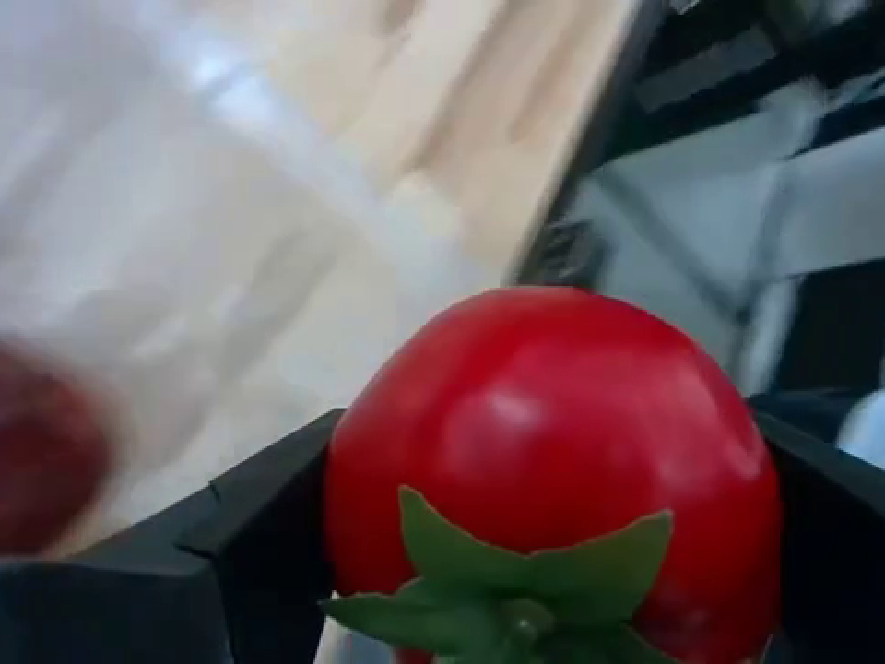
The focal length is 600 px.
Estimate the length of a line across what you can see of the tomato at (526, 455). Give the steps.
True size ≈ 6.1 cm
Edge pixels: (343, 418), (778, 506)
Size in the image = √((778 - 343)² + (506 - 418)²) = 444 px
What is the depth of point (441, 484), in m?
0.071
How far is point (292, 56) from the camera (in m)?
0.303
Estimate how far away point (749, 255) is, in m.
2.294
